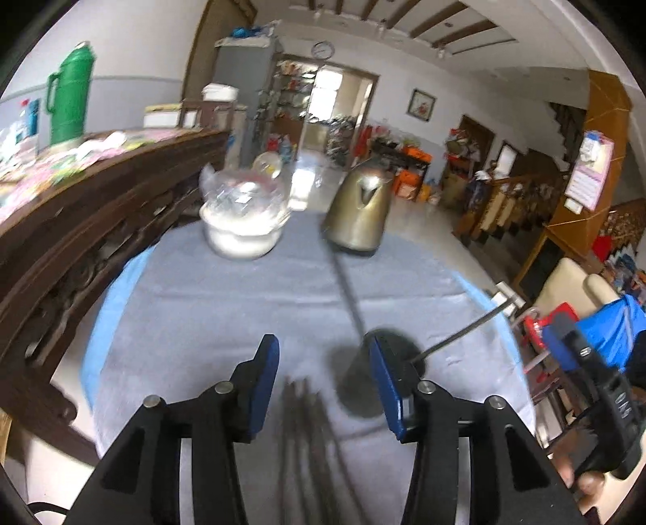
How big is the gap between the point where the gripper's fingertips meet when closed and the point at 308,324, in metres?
0.265

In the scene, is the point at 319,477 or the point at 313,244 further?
the point at 313,244

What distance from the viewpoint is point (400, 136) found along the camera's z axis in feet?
12.801

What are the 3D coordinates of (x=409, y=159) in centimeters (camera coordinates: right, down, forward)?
(143.7, -195.5, 361.0)

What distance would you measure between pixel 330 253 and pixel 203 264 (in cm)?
29.0

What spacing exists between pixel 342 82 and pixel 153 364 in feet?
16.194

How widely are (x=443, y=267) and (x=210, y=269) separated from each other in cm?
63.8

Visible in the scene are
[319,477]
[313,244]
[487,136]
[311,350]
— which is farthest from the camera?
[487,136]

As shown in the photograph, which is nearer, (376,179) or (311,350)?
(311,350)

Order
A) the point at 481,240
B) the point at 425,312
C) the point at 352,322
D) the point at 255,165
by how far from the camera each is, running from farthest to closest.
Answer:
the point at 481,240 → the point at 255,165 → the point at 425,312 → the point at 352,322

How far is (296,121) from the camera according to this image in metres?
3.817

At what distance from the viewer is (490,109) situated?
3314 millimetres

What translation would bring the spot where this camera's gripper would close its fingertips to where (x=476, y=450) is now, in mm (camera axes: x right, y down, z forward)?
(52, 23, -75)

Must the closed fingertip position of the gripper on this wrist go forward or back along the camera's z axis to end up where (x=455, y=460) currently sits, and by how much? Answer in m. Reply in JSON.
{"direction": "back", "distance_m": 0.084}

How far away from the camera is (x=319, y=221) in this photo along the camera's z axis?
0.716 m

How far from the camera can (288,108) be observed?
11.946 feet

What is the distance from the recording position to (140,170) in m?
0.339

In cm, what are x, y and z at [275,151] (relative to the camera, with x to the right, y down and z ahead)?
(-76.3, -205.7, 365.0)

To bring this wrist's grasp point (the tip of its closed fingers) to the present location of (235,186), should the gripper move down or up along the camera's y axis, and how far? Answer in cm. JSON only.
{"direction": "up", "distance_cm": 19.4}

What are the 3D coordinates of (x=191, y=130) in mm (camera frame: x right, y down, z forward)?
(-400, -450, 585)

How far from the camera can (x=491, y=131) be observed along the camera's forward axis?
3623mm

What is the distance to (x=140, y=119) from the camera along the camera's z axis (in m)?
1.162

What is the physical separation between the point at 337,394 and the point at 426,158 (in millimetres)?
4180

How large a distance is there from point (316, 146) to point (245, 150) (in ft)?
8.153

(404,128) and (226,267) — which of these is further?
(404,128)

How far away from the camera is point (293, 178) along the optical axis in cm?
311.4

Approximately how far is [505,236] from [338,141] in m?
3.451
